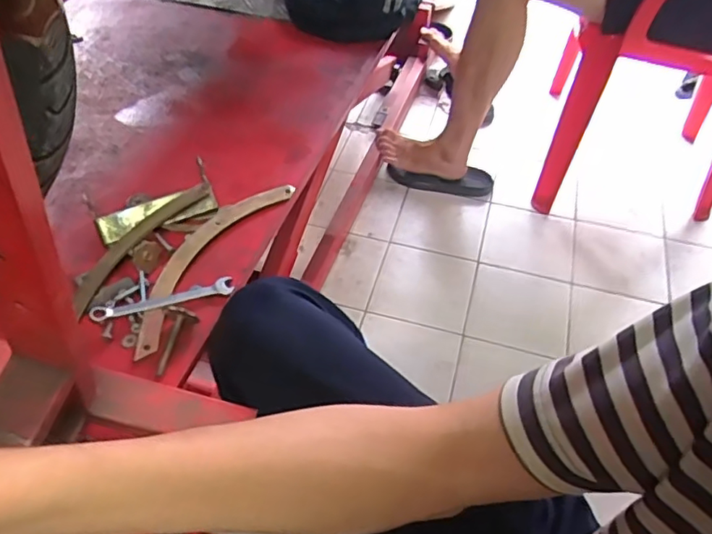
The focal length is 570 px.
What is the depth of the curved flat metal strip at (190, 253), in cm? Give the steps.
Opposite edges: (287, 184), (133, 360)
Actual span parallel to the image plane ~ 24.4 cm
Span in the image = sqrt((287 - 133)**2 + (360 - 184)**2) = 234 px
Distance from the camera = focal length * actual span / span in the image = 570 * 24.4 / 234 = 59.4 cm
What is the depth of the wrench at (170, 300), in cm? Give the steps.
Opposite edges: (90, 318), (231, 284)
Actual span parallel to the image plane ~ 14.1 cm
Span in the image = sqrt((231 - 90)**2 + (318 - 284)**2) = 145 px
Distance from the camera = focal length * actual span / span in the image = 570 * 14.1 / 145 = 55.4 cm
